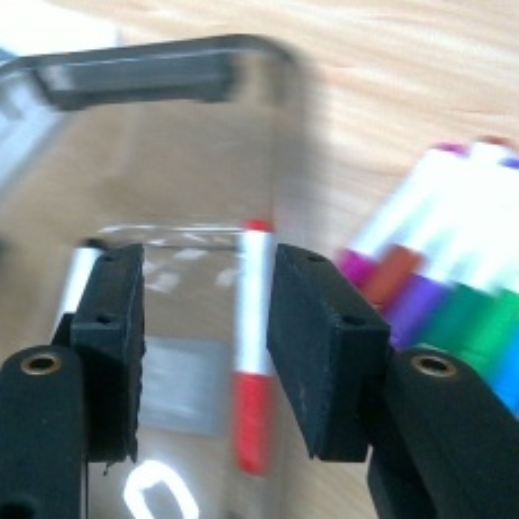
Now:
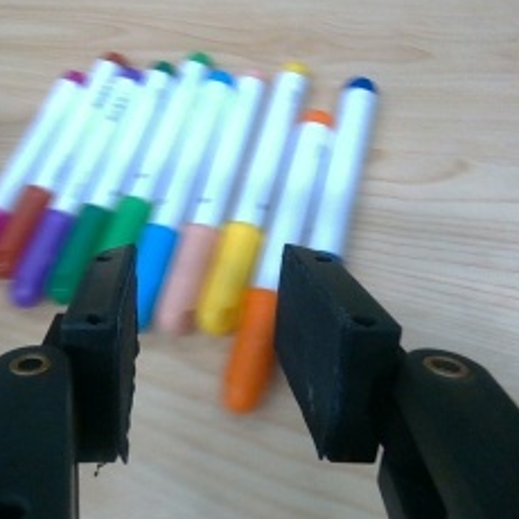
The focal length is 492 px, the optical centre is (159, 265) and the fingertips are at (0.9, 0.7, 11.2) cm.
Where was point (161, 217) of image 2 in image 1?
out of view
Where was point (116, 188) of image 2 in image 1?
[495, 278]
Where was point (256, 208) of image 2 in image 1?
out of view
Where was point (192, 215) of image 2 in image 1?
out of view
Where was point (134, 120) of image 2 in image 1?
out of view
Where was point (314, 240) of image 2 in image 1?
out of view
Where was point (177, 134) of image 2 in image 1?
out of view
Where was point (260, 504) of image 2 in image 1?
out of view
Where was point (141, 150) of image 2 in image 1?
out of view
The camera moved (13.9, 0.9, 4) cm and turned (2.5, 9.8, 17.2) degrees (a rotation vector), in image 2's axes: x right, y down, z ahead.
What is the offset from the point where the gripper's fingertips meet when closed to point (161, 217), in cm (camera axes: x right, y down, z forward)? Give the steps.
In image 1: out of view, so can't triangulate
Depth ≈ 21.3 cm
Right of the camera = (x − centre x) × depth / focal length = (161 − 159) × 21.3 / 492 = 0.1 cm
Down from the camera = (y − centre y) × depth / focal length = (217 − 265) × 21.3 / 492 = -2.1 cm
From the fingertips = (right, down, depth) − fingertips = (0.1, -2.1, 21.3) − (0.9, 0.7, 11.2) = (-0.8, -2.8, 10.1) cm
If I closed now, would that point be between the fingertips? no
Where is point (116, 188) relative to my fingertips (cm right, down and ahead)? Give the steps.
In image 1: (495, 278)
Lens distortion: small
Corrected for the turn = (495, 278) rotated by (-2.5, -9.8, -17.2) degrees = (377, 218)
Parallax in x = 377 − 116 = 261 px
Pixels from centre = 377 − 159 = 218 px
Depth = (focal length × move right − pixels from centre × move ahead) / parallax = (492 × 13.9 − 218 × 4) / 261 = (6838.8 − 872) / 261 = 5966.8 / 261 = 22.9 cm
Right of the camera = (x − centre x) × depth / focal length = (116 − 159) × 22.9 / 492 = -2.0 cm
Down from the camera = (y − centre y) × depth / focal length = (188 − 265) × 22.9 / 492 = -3.6 cm
From the fingertips = (right, down, depth) − fingertips = (-2.0, -3.6, 22.9) − (0.9, 0.7, 11.2) = (-2.9, -4.3, 11.7) cm
If I closed now, would that point be between the fingertips? no
